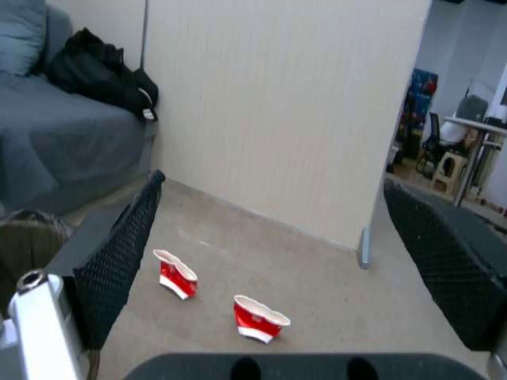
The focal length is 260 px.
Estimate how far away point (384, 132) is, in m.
1.21
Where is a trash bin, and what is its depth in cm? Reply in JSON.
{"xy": [32, 235], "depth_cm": 42.2}
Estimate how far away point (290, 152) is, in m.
1.31
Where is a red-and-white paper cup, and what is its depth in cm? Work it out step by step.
Position in the image: (178, 277)
Edge pixels: (164, 286), (181, 261)
Apparent size = √((181 - 164)² + (286 - 261)²) = 30 px
Real size ≈ 8.9 cm
Depth = focal length × real size / apparent size = 260 × 8.9 / 30 = 77.1 cm
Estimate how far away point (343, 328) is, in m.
0.84
